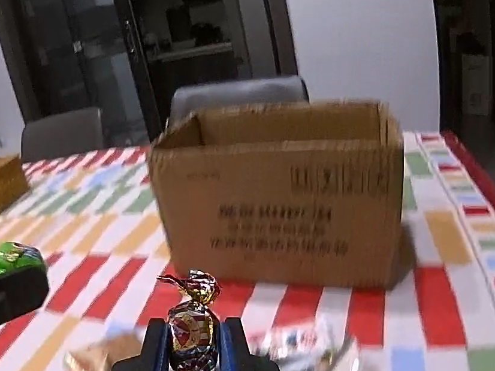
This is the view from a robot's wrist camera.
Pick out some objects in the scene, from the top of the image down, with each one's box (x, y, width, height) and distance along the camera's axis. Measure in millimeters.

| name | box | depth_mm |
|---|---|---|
| gray chair | [170, 76, 139, 46] | 934 |
| cardboard box | [149, 102, 254, 185] | 297 |
| gray chair | [21, 107, 84, 55] | 1025 |

